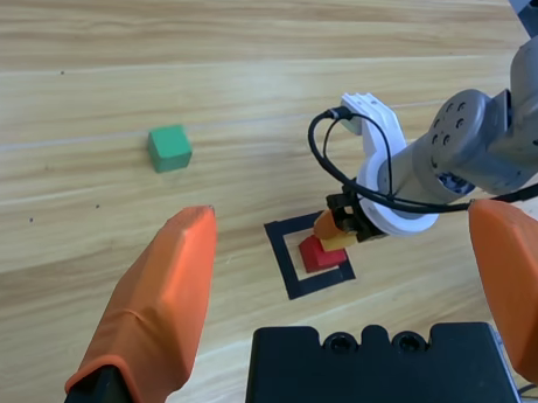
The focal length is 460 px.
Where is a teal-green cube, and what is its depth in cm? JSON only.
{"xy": [169, 148], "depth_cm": 54.4}
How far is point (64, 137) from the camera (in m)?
0.540
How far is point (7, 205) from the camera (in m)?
0.487
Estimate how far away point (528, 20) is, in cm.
258.8
